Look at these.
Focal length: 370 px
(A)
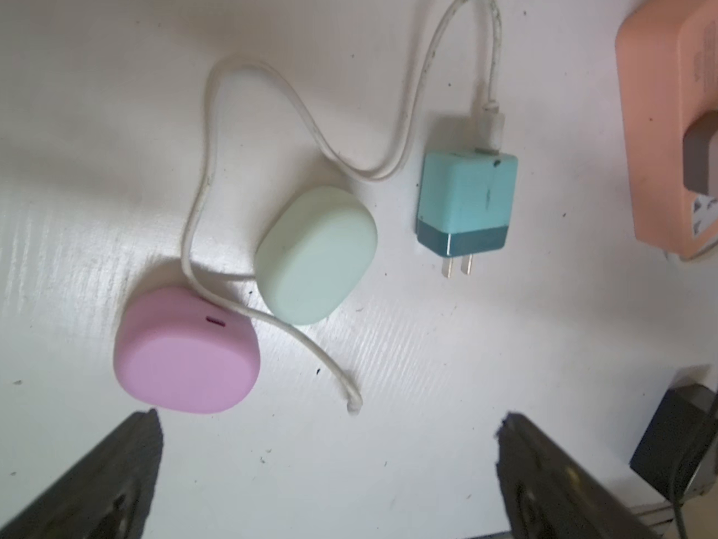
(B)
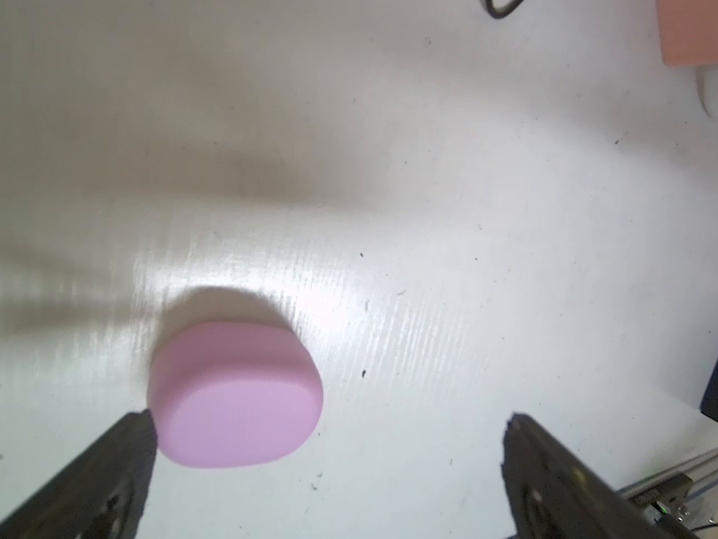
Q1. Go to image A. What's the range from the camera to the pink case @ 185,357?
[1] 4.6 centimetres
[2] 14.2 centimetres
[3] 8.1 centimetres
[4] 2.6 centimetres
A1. 2

